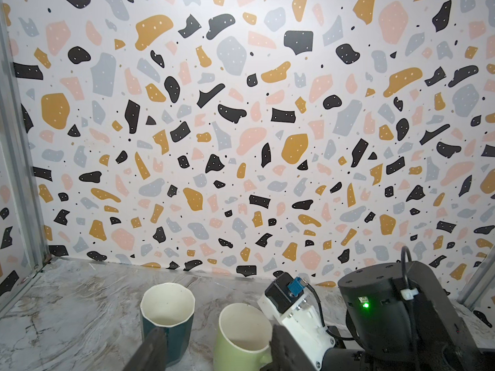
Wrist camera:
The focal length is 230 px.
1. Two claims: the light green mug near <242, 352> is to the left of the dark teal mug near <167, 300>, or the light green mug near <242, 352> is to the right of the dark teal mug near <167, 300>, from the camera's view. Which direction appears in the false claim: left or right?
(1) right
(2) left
2
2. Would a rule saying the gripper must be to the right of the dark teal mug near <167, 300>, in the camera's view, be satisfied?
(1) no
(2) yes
2
